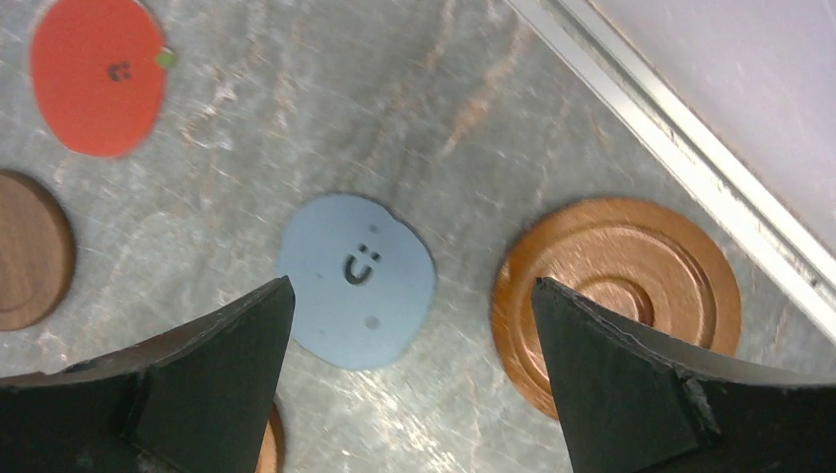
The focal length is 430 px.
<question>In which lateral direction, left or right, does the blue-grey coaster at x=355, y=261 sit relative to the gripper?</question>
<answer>left</answer>
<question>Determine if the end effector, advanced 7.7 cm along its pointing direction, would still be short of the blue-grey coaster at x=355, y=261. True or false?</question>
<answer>false</answer>
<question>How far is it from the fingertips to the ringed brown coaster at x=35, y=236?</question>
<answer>~22.0 cm</answer>
